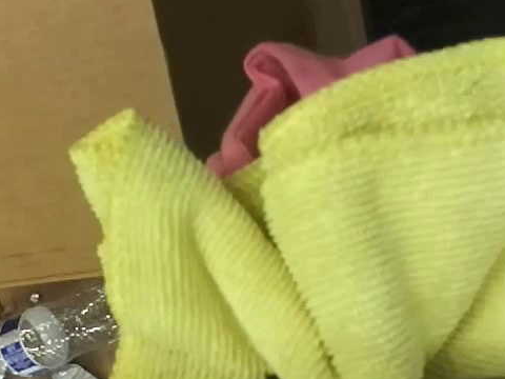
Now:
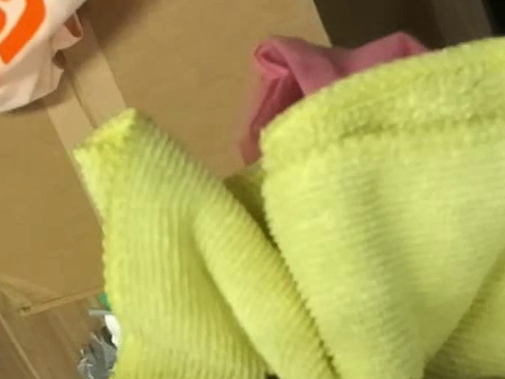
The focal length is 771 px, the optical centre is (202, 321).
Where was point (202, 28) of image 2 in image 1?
[24, 12]
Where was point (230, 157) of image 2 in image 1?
[40, 173]
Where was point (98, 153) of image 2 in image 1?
moved
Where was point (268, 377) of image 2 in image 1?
moved
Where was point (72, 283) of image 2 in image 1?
out of view
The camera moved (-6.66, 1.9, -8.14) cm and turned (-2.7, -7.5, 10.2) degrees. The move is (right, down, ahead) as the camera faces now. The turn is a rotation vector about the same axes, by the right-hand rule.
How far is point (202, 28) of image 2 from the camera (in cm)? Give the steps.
Same point in image 1: (24, 12)
Lens distortion: small
Corrected for the turn = (24, 12) rotated by (2.7, 7.5, -10.2) degrees = (71, 5)
Disparity in x = 71 − 202 = -131 px
Pixels from centre = 71 − 202 = -131 px
Depth = (focal length × move right − pixels from centre × move ahead) ÷ disparity = (771 × (-6.66) − (-131) × (-8.14)) ÷ (-131) = (-5134.86 − 1066.34) ÷ (-131) = -6201.2 ÷ (-131) = 47.3 cm
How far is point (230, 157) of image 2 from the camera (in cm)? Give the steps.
Same point in image 1: (40, 173)
Lens distortion: small
Corrected for the turn = (40, 173) rotated by (2.7, 7.5, -10.2) degrees = (115, 161)
Disparity in x = 115 − 230 = -115 px
Pixels from centre = 115 − 202 = -87 px
Depth = (focal length × move right − pixels from centre × move ahead) ÷ disparity = (771 × (-6.66) − (-87) × (-8.14)) ÷ (-115) = (-5134.86 − 708.18) ÷ (-115) = -5843.04 ÷ (-115) = 50.8 cm
